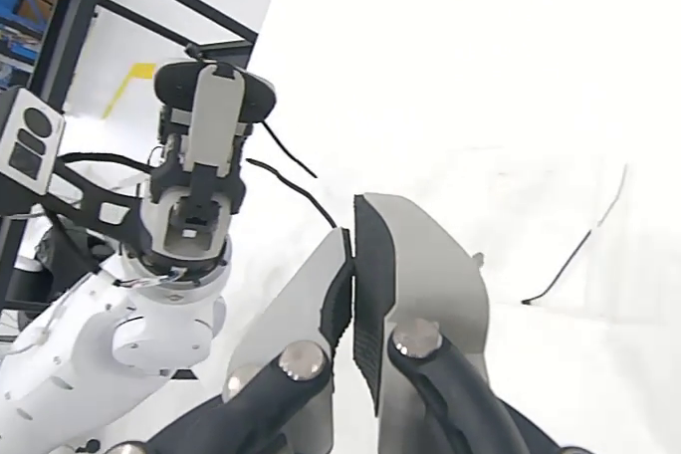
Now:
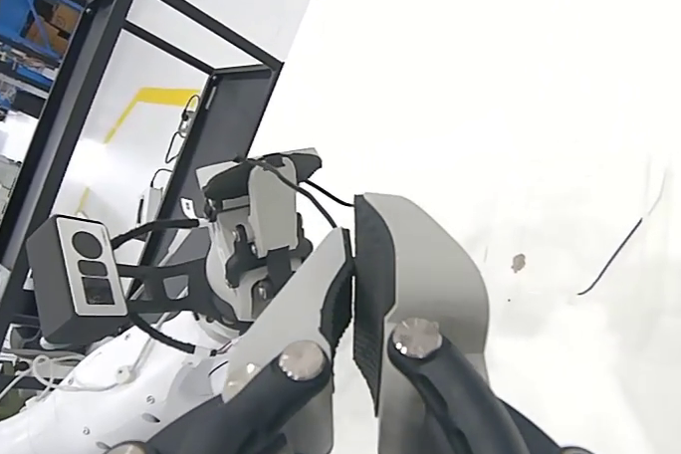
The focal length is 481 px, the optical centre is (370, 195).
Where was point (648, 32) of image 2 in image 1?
[621, 7]
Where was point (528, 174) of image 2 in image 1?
[493, 164]
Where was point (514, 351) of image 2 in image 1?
hidden
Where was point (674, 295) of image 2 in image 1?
[637, 299]
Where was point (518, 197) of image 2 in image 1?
[482, 189]
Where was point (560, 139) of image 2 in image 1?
[526, 127]
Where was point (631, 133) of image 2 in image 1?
[599, 121]
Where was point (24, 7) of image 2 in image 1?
out of view
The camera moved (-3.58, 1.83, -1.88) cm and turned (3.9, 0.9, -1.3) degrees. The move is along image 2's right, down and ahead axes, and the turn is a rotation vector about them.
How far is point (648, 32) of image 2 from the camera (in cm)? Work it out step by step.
In image 1: (621, 7)
Lens distortion: too large to triangulate
Estimated depth ~ 31.2 cm
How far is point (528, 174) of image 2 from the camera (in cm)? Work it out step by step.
In image 1: (493, 164)
Lens distortion: small
With the camera's turn undone = (493, 164) rotated by (-3.9, -0.9, 1.3) degrees = (485, 200)
Parallax in x = 485 - 528 = -43 px
Pixels from centre = 485 - 370 = 115 px
Depth = (focal length * move right - pixels from centre * move ahead) / parallax = (481 * (-3.58) - 115 * (-1.88)) / (-43) = (-1721.98 - (-216.2)) / (-43) = -1505.78 / (-43) = 35.0 cm
